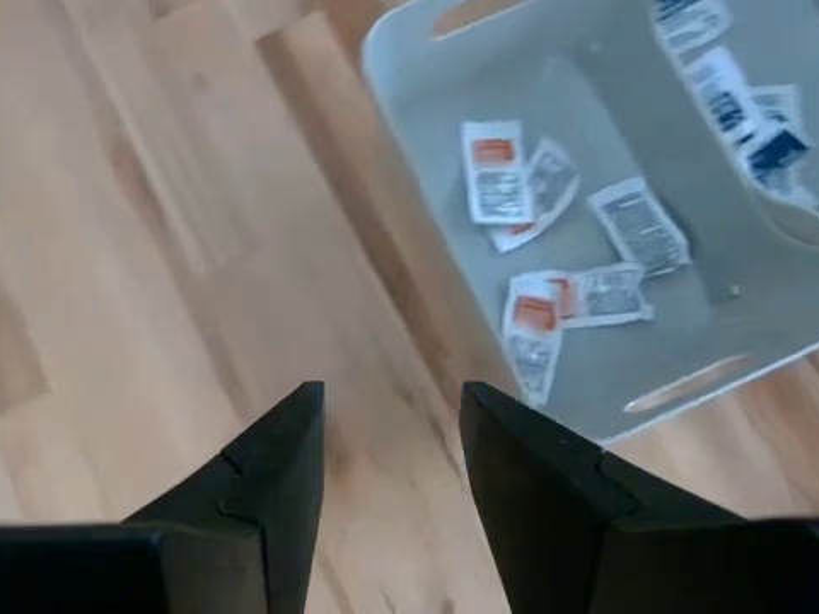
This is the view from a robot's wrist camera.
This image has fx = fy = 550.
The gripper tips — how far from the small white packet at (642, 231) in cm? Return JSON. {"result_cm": 23.4}
